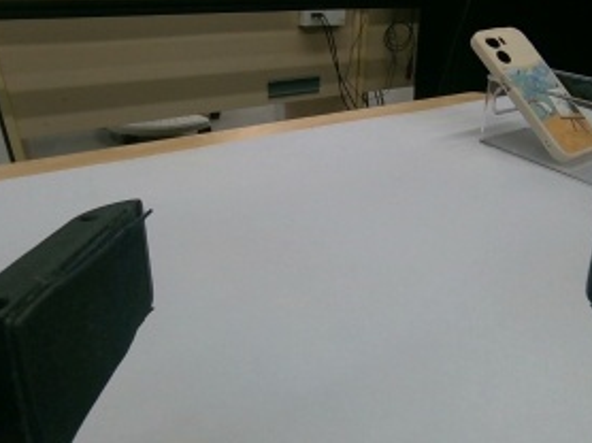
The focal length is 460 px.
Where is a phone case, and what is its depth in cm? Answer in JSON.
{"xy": [505, 52], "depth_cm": 49.5}
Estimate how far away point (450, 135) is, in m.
0.529
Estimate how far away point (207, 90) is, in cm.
153.8
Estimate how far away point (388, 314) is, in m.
0.256
